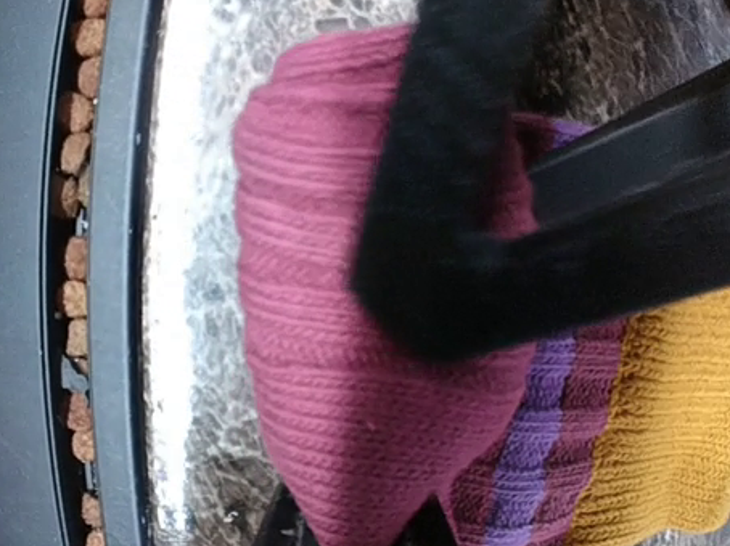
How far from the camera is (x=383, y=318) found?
0.059 m

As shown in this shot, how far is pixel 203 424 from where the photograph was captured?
95 mm

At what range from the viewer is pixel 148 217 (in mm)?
91

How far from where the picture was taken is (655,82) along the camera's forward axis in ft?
0.316

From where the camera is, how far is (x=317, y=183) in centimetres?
5.9

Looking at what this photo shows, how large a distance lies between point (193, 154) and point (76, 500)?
7.5 centimetres

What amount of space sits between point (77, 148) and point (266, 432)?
2.56 inches

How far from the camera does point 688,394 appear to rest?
0.302ft

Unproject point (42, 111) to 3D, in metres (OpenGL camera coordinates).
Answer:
(-0.059, 0.031, -0.087)

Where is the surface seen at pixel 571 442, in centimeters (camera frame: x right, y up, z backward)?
(3.6, -2.9, -8.9)

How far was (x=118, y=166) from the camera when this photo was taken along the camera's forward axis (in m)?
0.090

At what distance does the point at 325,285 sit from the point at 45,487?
0.080 m

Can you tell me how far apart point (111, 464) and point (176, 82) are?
7.3cm

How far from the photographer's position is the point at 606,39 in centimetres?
9.5

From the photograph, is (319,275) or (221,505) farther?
(221,505)

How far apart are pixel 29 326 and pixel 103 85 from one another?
0.047 metres

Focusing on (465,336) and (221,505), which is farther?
(221,505)

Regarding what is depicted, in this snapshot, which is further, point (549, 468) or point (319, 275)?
point (549, 468)

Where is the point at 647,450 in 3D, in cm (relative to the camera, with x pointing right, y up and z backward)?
(5.5, -3.3, -9.3)

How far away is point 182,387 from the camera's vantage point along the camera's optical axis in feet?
0.308
